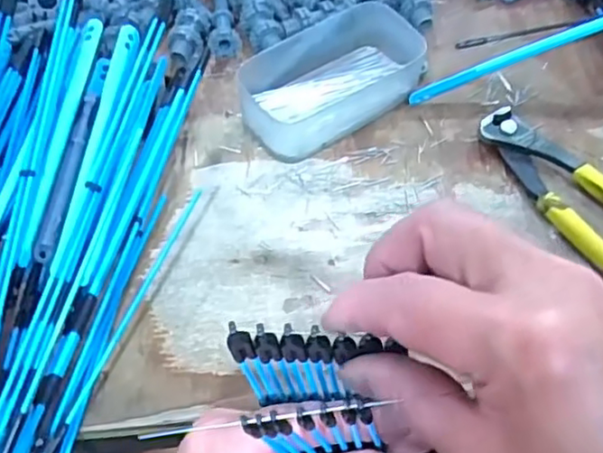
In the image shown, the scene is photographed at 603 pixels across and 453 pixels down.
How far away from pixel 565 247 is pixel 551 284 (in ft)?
0.707

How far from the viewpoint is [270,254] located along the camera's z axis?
0.360 m

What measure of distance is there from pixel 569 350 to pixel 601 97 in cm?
33.2

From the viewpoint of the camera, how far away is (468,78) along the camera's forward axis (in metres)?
0.415

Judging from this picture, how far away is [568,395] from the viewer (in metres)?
0.150

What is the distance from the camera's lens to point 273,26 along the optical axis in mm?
436

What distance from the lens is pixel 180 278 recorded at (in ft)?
1.163

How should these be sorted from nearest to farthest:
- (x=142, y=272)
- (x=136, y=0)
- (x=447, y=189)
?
1. (x=142, y=272)
2. (x=447, y=189)
3. (x=136, y=0)

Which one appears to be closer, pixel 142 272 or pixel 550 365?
pixel 550 365

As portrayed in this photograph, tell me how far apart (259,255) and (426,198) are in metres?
0.108

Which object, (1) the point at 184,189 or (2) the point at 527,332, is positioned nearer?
(2) the point at 527,332

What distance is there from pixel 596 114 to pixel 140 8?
0.321 metres

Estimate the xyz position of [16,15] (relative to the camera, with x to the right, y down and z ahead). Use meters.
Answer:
(-0.185, -0.137, 0.416)

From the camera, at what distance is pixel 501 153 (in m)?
0.396

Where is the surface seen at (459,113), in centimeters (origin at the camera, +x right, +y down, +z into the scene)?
(10.5, -7.5, 42.2)

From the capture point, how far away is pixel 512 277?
173mm

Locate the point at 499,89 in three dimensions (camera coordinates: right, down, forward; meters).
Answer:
(0.136, -0.094, 0.437)

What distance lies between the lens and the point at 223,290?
1.155ft

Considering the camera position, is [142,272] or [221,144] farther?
[221,144]

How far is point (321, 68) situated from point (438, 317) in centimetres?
31.0

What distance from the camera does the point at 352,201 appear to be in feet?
1.263

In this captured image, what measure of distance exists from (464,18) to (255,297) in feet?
0.903

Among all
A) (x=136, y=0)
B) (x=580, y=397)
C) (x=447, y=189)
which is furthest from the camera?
(x=136, y=0)
